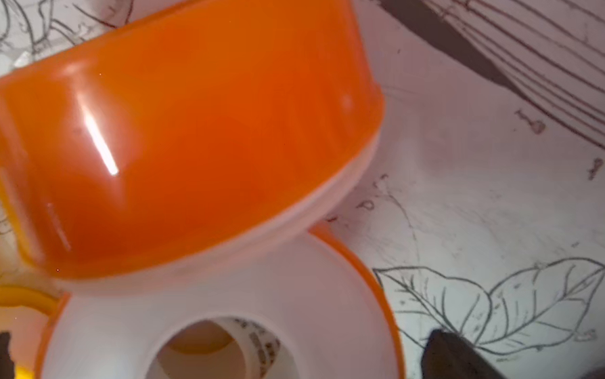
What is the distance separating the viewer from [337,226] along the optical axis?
0.142m

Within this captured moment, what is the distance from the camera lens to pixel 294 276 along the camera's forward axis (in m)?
0.094

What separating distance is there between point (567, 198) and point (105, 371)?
12.9cm

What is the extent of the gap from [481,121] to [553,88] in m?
0.019

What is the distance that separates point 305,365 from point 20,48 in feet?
0.329

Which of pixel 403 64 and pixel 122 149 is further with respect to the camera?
pixel 403 64

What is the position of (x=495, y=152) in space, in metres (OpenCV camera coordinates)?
(0.051, -0.011, 0.138)

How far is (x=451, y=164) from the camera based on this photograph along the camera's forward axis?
13.8 centimetres

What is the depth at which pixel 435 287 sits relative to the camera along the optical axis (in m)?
0.155

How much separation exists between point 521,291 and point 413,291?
0.105ft

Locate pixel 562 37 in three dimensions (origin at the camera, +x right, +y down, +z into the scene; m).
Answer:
(0.065, -0.037, 0.127)

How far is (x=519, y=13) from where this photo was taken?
0.404ft

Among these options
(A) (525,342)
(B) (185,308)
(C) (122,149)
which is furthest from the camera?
(A) (525,342)

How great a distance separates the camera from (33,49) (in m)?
0.108

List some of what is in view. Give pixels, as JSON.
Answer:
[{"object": "leaning roll", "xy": [169, 126]}]

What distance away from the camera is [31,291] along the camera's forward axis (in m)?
0.136

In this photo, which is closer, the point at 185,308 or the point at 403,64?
the point at 185,308

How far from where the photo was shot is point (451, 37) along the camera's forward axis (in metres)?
0.123
